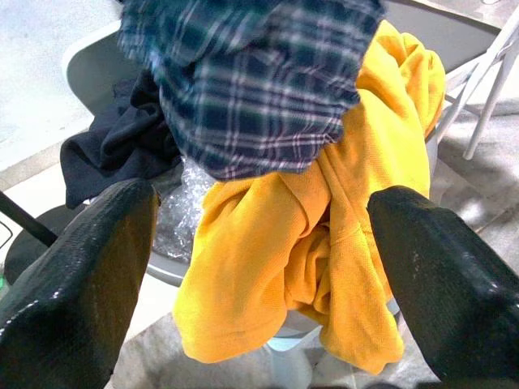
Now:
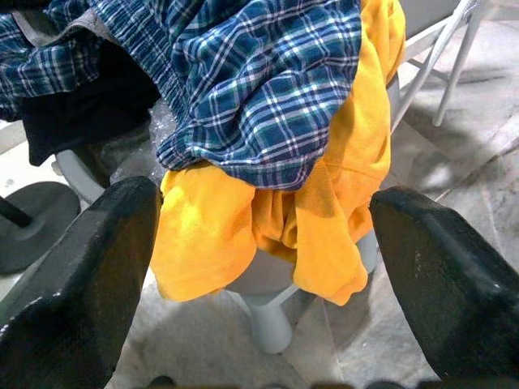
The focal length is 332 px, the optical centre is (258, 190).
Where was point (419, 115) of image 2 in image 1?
[449, 148]
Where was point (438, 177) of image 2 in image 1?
[469, 213]
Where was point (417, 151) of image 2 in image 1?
[447, 185]
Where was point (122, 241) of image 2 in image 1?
on the gripper
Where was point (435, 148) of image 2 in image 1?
[466, 183]
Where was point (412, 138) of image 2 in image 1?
[442, 171]
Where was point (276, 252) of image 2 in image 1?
[305, 311]
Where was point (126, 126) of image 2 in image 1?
[157, 170]
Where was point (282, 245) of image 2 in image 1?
[313, 309]
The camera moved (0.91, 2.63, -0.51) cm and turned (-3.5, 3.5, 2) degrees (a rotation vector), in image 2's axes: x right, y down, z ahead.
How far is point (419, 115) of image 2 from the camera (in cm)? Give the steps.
Same point in image 1: (449, 148)
Lens distortion: small
With the camera's turn undone = (449, 148) rotated by (3.5, -3.5, -2) degrees = (423, 123)
Disparity in y = 123 − 115 = 8 px, too small to triangulate
Depth ≈ 107.5 cm
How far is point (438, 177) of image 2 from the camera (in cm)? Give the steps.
Same point in image 1: (469, 213)
Lens distortion: small
With the camera's turn undone = (469, 213) rotated by (3.5, -3.5, -2) degrees = (442, 185)
Disparity in y = 185 − 177 = 8 px, too small to triangulate
Depth ≈ 93.5 cm
